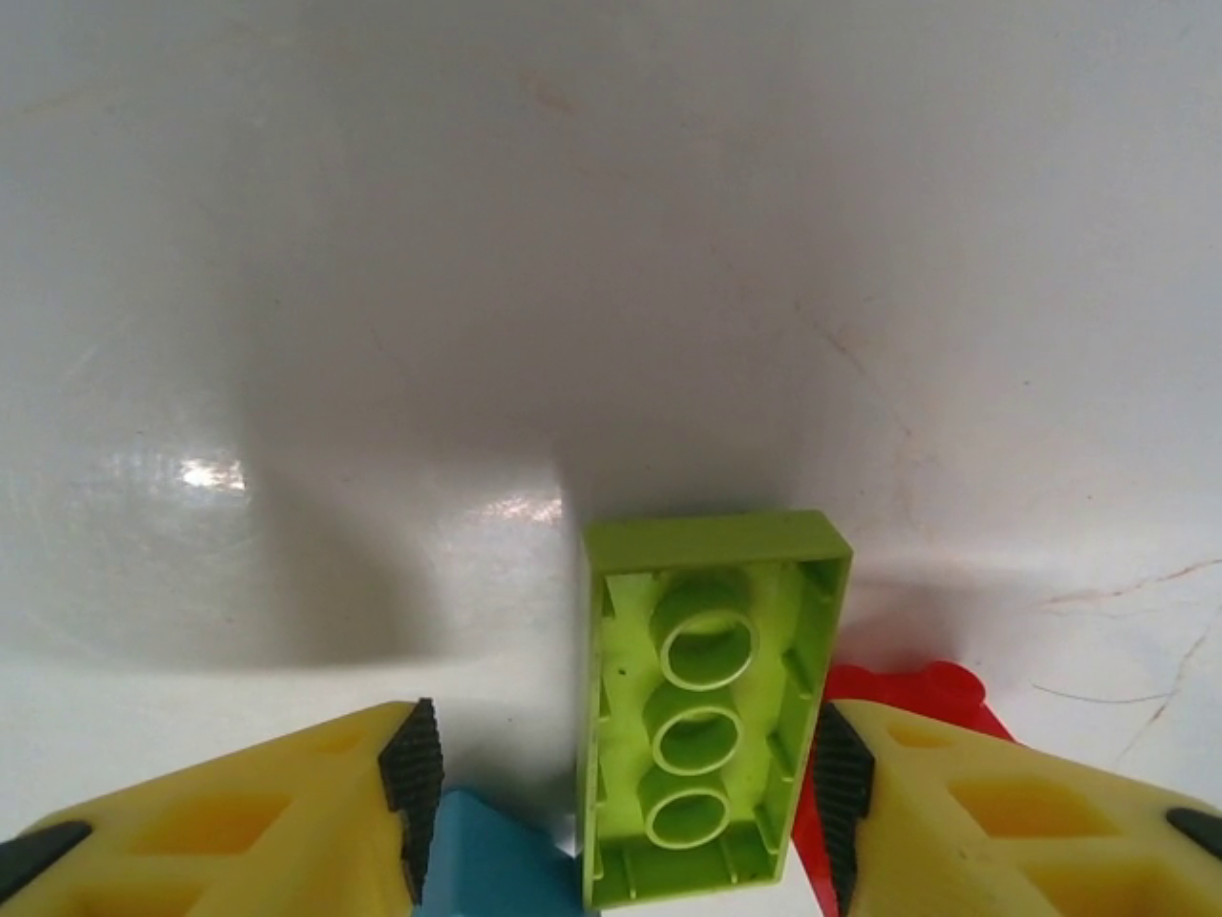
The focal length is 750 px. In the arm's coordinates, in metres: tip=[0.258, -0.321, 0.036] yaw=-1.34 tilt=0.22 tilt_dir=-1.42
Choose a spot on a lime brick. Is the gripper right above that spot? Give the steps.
Lime brick: at (707, 709)
Going straight down, the gripper lands at: (613, 699)
Offset right in the picture ≈ 0.012 m
Offset up in the picture ≈ -0.003 m
Picture right, in the arm's axes = (cos(yaw), sin(yaw)) = (cos(-1.34), sin(-1.34)) = (0.229, -0.973)
Picture up, in the arm's axes = (-sin(yaw), cos(yaw)) = (0.973, 0.229)
Move = offset right * picture right + offset up * picture up = 0.012 * (0.229, -0.973) + (-0.003) * (0.973, 0.229) = (0.000, -0.012) m
New position = tip + move = (0.258, -0.321) + (0.000, -0.012) = (0.258, -0.333) m
Distance to move = sqrt(0.000^2 + (-0.012)^2) = 0.012 m
Lined up (within 0.02 m)? 0.012 < 0.02, so yes
